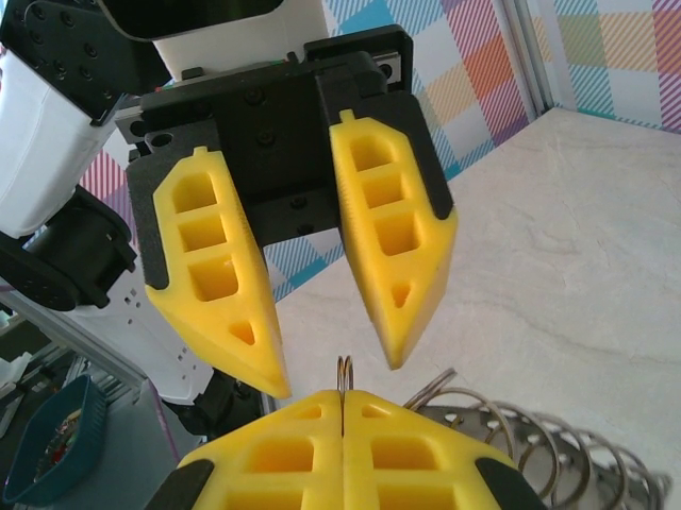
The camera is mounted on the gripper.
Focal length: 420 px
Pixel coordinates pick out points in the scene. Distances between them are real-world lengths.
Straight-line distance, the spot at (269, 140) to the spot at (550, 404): 426 mm.
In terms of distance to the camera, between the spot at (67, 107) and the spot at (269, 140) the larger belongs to the spot at (67, 107).
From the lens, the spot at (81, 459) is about 725 mm away.
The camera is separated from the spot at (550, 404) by 429 mm.
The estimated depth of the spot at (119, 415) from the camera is 832 mm.
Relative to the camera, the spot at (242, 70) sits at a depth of 145 mm.
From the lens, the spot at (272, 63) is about 148 mm away.
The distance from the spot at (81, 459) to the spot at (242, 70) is 827 mm.
